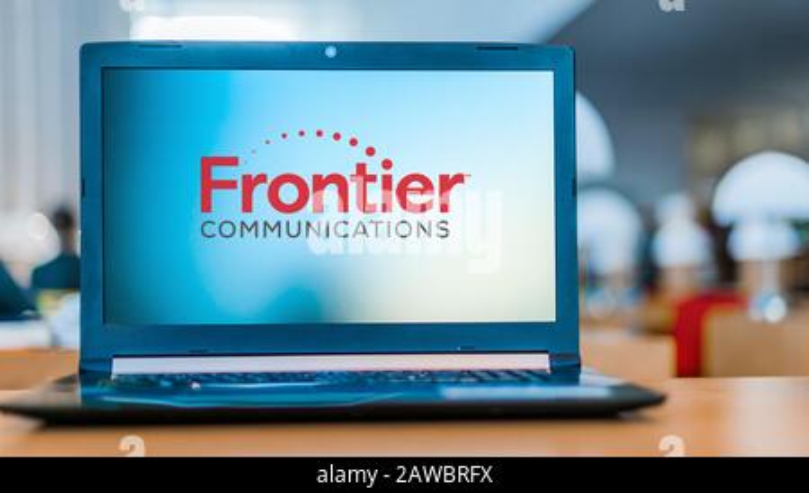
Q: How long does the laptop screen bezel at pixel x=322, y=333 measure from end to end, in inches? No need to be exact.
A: Around 15 in
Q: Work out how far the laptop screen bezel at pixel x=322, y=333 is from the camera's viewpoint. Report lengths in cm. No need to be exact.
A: Around 125 cm
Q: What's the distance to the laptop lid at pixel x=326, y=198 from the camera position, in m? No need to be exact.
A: Around 1.26 m
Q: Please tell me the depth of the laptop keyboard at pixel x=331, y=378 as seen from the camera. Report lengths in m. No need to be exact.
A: Around 1.17 m
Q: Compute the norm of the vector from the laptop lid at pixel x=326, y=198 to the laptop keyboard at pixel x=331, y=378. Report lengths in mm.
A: Around 161 mm
